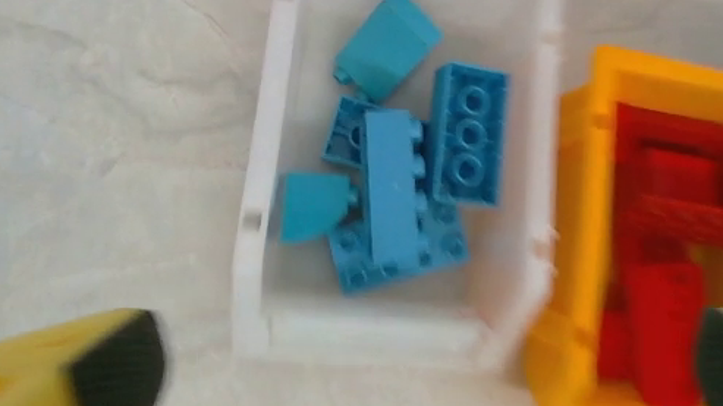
Determine if the end effector, advanced 20 centimetres along its pointing direction, would still be short of the small orange plastic bin at pixel column 572, row 252.
Options: No | Yes
No
Relative to the TCP, is the small white plastic bin at pixel column 264, row 208 off to the right?
Options: Yes | No
No
If we only count the gripper's forward direction, how far is the blue plastic bricks at pixel column 404, row 172 from the fingertips?
Options: 14.3 centimetres | 27.8 centimetres | 3.8 centimetres | 7.3 centimetres
14.3 centimetres
How far does the hand have to reach forward to get level with the small white plastic bin at pixel column 264, row 208?
Options: 10.8 centimetres | 19.3 centimetres
10.8 centimetres
How far am I from the red plastic bricks at pixel column 668, row 208, measured at the fingertips?
Options: 11.5 centimetres | 21.1 centimetres
21.1 centimetres
Left or right of the claw is the small orange plastic bin at pixel column 572, row 252?
Options: left | right
right
Compute the lateral displacement of the blue plastic bricks at pixel column 404, row 172 from the center of the fingertips. Give it in cm.
0.9 centimetres left
